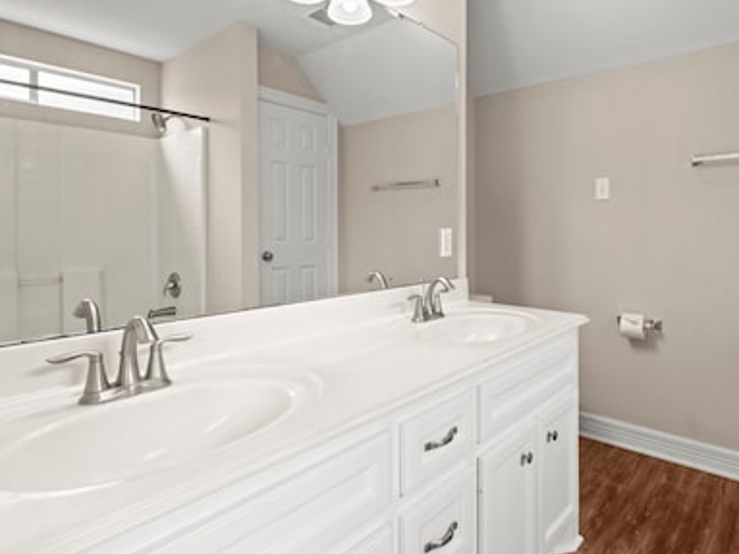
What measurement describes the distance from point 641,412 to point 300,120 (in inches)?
87.2

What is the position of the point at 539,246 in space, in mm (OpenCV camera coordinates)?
(1009, -184, 2752)

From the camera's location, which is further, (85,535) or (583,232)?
(583,232)

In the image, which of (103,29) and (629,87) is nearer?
(103,29)

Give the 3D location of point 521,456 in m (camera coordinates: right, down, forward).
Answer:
(0.45, 0.51, 1.37)

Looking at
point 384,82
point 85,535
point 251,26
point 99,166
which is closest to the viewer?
point 85,535

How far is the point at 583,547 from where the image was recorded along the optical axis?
1.70 m

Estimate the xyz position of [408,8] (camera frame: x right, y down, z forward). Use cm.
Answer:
(15, -98, 175)

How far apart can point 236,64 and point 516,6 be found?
1677 millimetres

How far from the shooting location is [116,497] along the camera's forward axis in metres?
0.61

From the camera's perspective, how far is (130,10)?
1115 mm

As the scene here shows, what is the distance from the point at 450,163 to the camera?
6.61 feet

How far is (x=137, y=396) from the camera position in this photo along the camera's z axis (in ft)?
3.15

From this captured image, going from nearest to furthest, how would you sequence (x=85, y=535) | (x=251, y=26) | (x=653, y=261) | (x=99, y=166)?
(x=85, y=535)
(x=99, y=166)
(x=251, y=26)
(x=653, y=261)

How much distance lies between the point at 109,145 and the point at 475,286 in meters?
2.40

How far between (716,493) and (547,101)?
2.12 meters

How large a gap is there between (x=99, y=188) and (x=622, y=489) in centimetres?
227

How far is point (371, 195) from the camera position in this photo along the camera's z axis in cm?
169

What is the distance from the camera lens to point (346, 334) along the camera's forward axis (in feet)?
4.88

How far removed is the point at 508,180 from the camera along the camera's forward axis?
9.42 ft

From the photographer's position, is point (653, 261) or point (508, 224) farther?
point (508, 224)

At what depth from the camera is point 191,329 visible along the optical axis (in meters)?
1.21

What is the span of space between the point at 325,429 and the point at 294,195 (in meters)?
0.84
